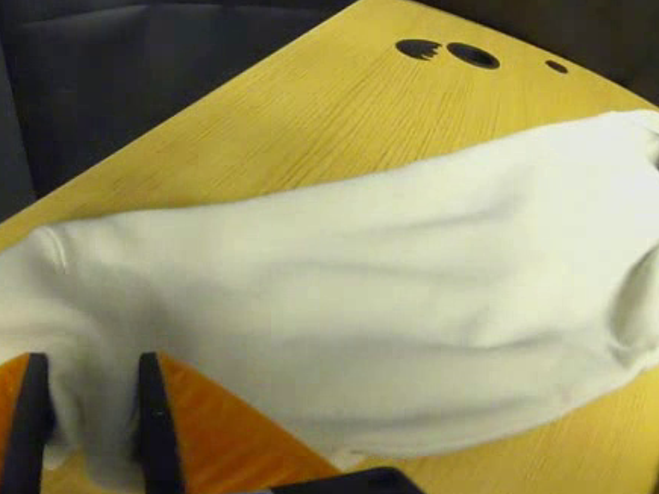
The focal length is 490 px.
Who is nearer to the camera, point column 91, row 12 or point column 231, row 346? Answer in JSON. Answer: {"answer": "point column 231, row 346"}
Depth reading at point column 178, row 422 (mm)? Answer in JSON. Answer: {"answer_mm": 102}
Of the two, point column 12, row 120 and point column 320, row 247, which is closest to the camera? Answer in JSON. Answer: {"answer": "point column 320, row 247"}
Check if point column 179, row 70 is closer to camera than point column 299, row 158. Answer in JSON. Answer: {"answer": false}
